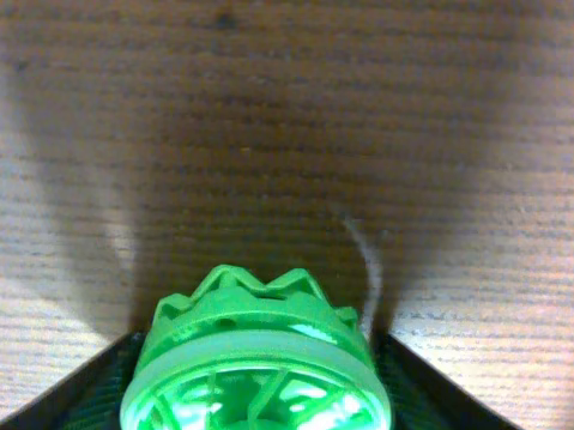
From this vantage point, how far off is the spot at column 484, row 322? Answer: 96 millimetres.
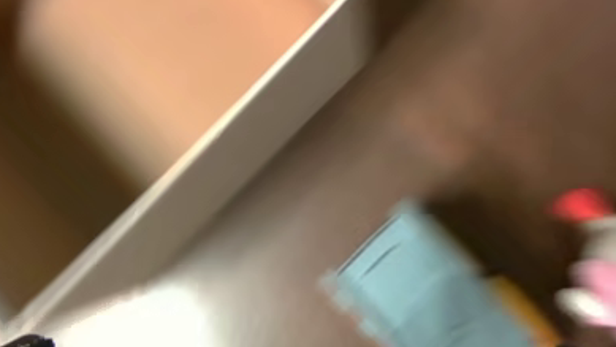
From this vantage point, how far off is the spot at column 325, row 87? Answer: 249 millimetres.
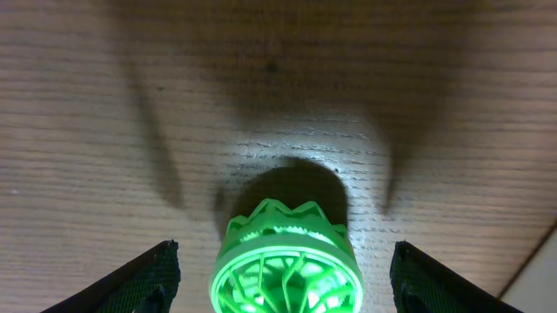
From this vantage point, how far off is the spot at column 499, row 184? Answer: 98 millimetres.
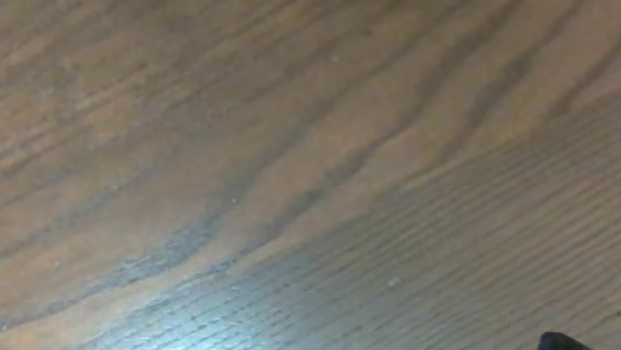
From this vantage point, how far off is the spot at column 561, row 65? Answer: 244 millimetres.
